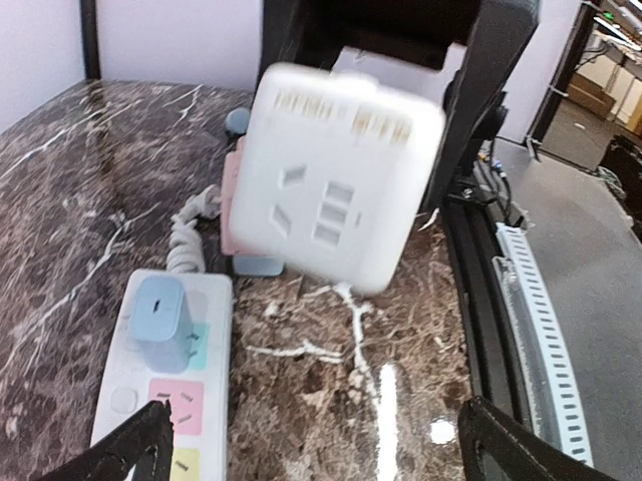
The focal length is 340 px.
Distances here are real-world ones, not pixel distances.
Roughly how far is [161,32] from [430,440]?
0.802m

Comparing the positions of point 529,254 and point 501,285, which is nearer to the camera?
point 501,285

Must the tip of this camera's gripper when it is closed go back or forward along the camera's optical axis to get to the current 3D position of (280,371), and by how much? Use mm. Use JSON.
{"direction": "forward", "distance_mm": 140}

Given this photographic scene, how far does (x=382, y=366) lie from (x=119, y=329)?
0.624 feet

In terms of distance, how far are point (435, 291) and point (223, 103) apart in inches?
17.64

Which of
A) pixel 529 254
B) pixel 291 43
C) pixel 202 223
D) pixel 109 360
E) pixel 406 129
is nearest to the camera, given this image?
pixel 406 129

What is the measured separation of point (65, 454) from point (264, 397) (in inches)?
5.74

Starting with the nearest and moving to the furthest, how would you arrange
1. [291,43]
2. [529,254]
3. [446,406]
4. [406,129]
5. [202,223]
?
[406,129] → [291,43] → [446,406] → [202,223] → [529,254]

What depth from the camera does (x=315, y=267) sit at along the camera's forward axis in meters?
0.104

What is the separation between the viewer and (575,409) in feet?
0.738

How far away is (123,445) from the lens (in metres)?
0.063

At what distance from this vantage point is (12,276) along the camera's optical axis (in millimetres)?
235

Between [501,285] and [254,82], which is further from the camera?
[254,82]

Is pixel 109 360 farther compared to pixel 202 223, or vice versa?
pixel 202 223

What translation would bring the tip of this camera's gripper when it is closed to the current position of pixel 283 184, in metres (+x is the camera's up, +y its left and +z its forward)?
(0.071, 0.011, 0.007)

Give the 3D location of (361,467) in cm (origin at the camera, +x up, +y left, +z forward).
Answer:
(-14.6, -3.2, 18.9)

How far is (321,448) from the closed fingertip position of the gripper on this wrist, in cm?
13.0

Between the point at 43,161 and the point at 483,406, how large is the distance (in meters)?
0.519

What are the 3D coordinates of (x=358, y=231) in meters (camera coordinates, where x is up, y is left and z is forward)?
(0.003, -0.013, 0.095)

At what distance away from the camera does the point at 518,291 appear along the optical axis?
321 mm

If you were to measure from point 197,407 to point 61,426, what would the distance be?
0.107m

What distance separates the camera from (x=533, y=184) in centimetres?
51.4

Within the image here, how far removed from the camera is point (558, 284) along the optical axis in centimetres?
34.1

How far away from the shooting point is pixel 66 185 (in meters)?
0.332

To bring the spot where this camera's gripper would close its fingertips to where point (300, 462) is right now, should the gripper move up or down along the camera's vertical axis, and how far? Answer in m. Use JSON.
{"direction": "down", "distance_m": 0.085}

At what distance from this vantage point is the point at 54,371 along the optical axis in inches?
7.51

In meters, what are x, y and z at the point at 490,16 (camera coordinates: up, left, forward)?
(0.069, -0.054, 0.080)
